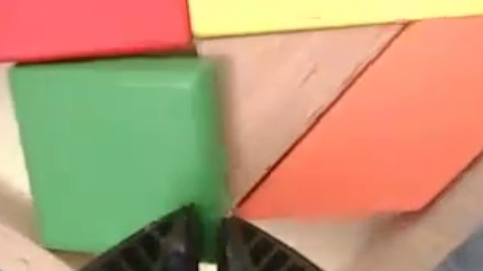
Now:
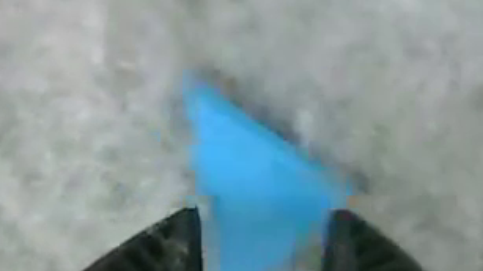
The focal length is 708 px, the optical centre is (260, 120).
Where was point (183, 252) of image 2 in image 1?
on the gripper
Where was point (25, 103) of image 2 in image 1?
out of view
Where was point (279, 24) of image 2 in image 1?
out of view
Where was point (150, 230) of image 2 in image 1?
on the gripper
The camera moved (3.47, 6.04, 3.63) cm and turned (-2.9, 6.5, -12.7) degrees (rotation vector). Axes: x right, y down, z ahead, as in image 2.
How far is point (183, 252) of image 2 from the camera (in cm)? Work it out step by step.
Same point in image 1: it moves with the camera, so can't triangulate
Depth ≈ 11.1 cm
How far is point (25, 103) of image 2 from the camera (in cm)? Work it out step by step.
Same point in image 1: out of view, so can't triangulate
Depth ≈ 12.4 cm
